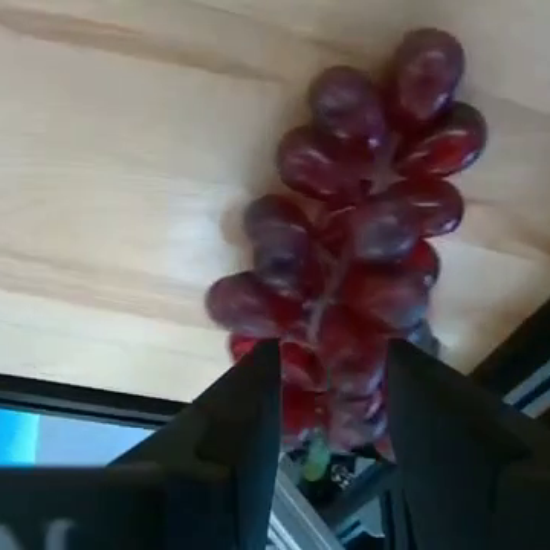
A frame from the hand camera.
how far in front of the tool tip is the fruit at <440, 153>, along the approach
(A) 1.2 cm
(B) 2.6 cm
B

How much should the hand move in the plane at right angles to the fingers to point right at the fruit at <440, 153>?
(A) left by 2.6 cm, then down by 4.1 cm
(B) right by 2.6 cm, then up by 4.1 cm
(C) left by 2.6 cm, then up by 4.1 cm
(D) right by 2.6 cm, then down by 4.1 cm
B

